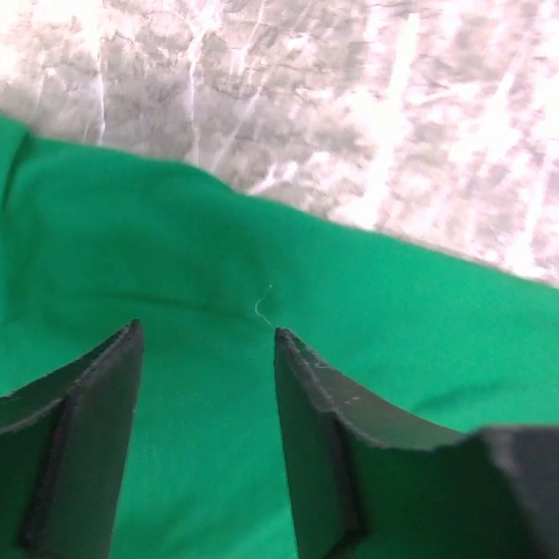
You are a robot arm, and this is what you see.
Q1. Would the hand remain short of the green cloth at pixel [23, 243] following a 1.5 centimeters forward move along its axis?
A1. Yes

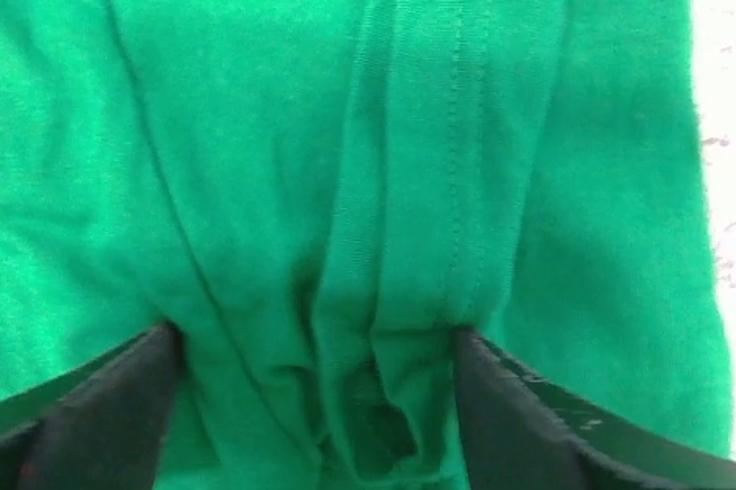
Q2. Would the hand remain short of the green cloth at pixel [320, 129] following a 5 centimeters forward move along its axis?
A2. No

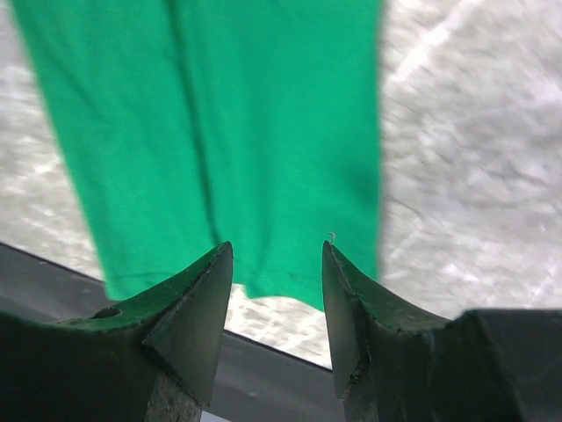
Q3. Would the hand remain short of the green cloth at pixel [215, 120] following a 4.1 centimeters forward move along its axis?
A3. Yes

